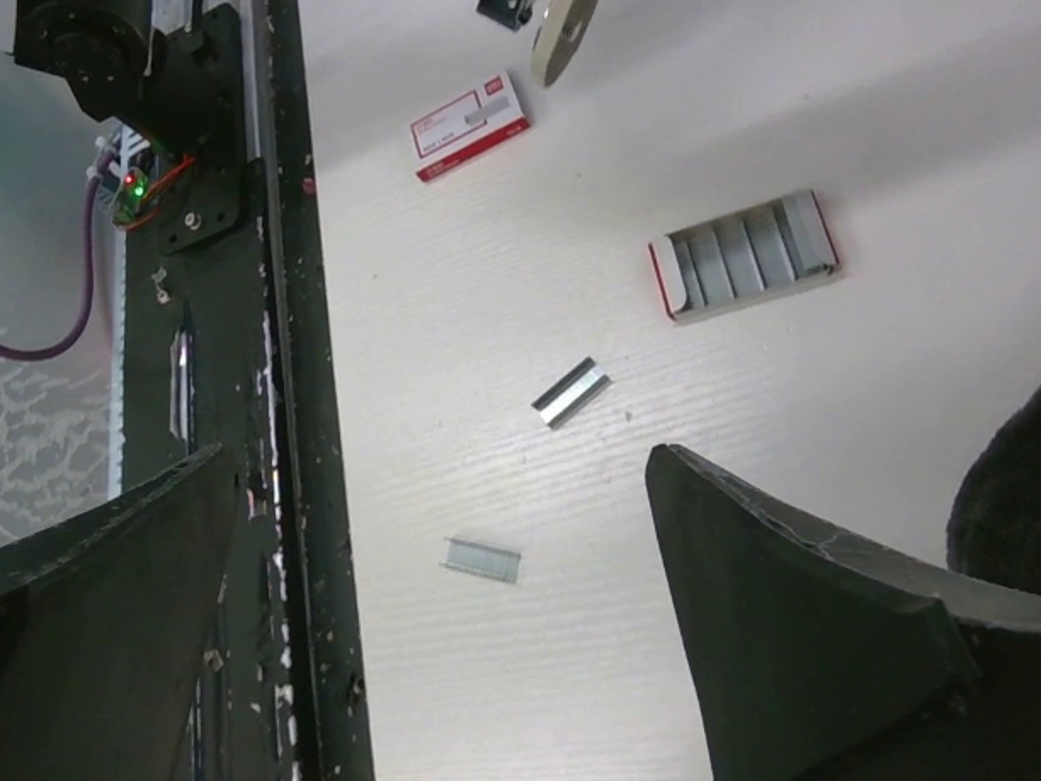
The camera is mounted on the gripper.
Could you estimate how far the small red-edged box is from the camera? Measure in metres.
0.404 metres
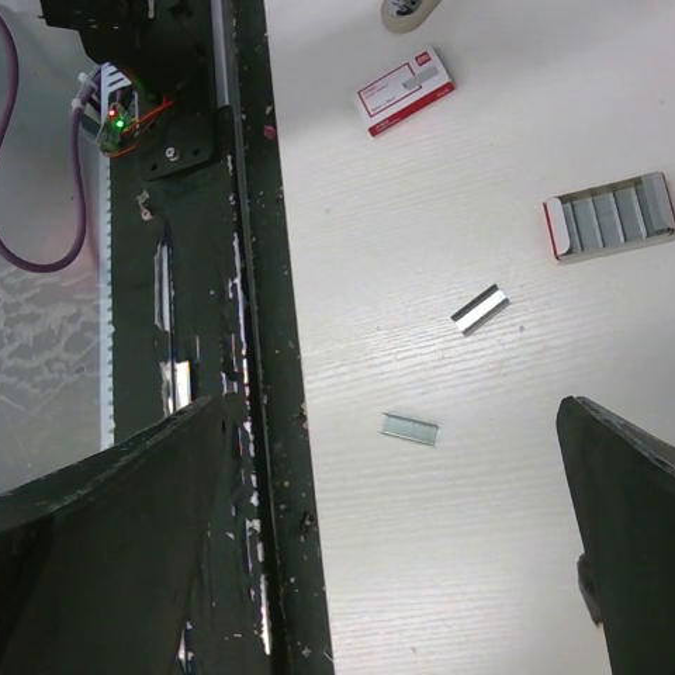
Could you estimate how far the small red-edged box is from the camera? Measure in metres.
0.431 metres
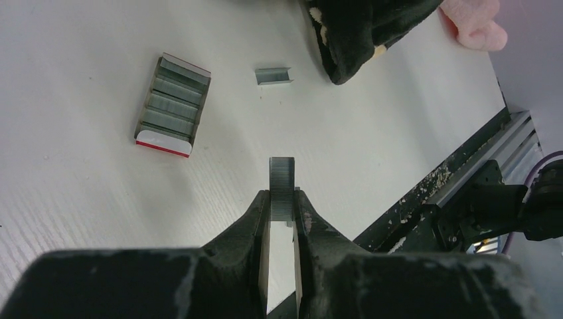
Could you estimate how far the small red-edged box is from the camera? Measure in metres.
0.217 metres
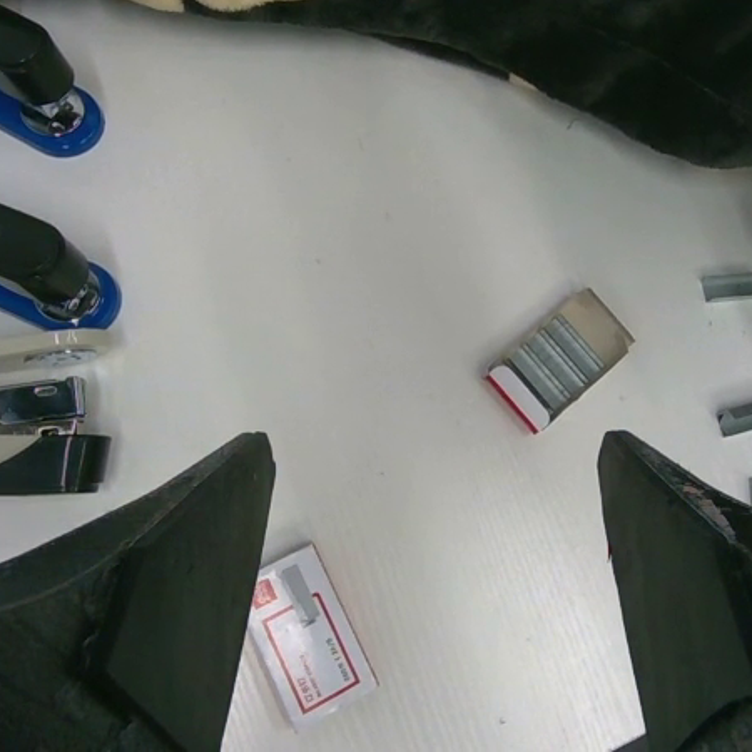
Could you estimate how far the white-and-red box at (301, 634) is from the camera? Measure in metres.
0.309 metres
